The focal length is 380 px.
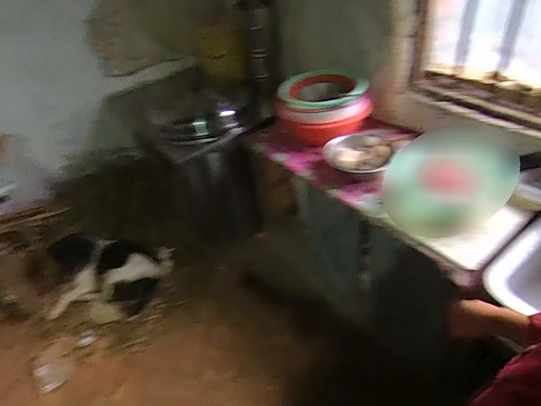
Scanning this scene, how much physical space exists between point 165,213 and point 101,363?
2.422 feet

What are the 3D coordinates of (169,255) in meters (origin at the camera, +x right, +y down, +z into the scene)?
(-0.535, 0.279, 1.991)

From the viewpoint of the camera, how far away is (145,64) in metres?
2.519

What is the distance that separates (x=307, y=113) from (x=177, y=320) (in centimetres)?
109.5

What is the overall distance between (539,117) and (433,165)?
35.9cm

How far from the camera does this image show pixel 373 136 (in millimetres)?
1377

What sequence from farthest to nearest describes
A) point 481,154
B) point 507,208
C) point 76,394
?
point 76,394, point 481,154, point 507,208

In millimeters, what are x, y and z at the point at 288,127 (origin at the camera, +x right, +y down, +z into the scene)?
(72, -294, 1463)

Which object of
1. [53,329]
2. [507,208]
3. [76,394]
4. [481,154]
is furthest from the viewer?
[53,329]

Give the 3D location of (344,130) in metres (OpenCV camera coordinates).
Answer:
(0.271, -0.264, 1.375)

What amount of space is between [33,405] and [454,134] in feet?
6.324

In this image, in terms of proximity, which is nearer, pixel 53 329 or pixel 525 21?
pixel 525 21

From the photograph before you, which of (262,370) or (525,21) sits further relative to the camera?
(262,370)

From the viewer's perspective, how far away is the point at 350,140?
137.4 centimetres

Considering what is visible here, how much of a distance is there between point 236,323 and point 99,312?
689 mm

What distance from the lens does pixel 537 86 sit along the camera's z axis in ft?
4.035

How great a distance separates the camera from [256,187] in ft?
6.094

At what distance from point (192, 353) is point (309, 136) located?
40.57 inches

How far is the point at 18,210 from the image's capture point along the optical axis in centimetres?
201.8

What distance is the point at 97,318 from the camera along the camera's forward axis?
1811 millimetres

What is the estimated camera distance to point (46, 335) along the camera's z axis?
1.776m

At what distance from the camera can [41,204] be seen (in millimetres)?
2105

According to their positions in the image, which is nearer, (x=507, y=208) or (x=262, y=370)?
(x=507, y=208)
